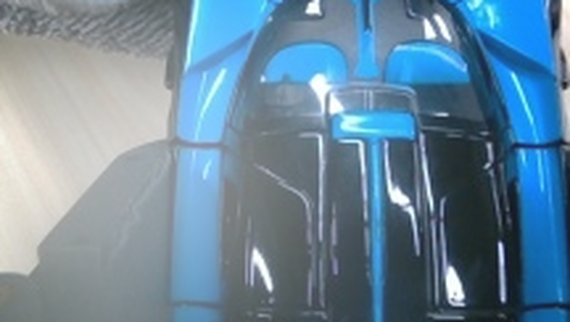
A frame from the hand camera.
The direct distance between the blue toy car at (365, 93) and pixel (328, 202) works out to 1.6 cm.
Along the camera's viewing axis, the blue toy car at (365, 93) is 7.9 cm out.
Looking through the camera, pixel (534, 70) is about 8.0 cm away.
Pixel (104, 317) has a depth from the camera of 6.4 cm.
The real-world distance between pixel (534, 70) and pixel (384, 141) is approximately 2.5 cm.
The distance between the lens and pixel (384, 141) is 7.5 cm.
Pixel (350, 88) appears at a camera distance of 8.0 cm.
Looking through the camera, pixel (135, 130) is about 17.0 cm away.
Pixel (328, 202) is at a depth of 7.5 cm.
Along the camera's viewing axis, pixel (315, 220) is 7.5 cm out.
